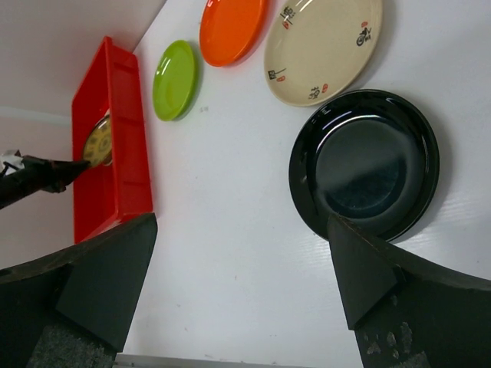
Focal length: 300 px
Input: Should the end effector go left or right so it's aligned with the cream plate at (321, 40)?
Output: That's right.
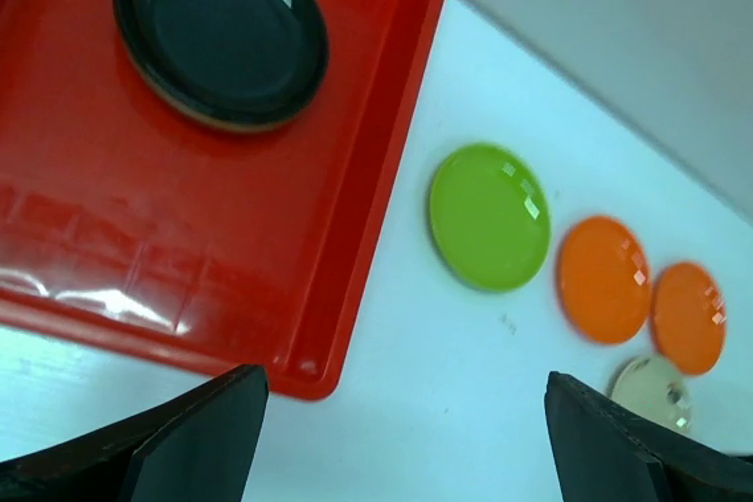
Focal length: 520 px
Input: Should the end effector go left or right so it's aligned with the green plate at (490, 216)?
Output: That's right.
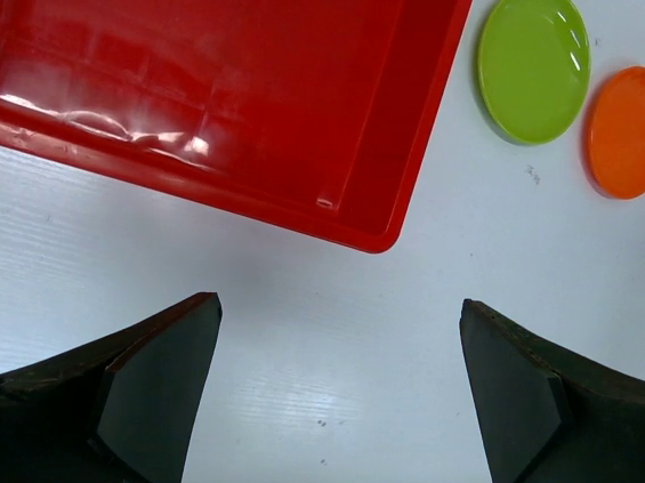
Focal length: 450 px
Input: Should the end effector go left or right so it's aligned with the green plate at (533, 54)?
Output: That's right.
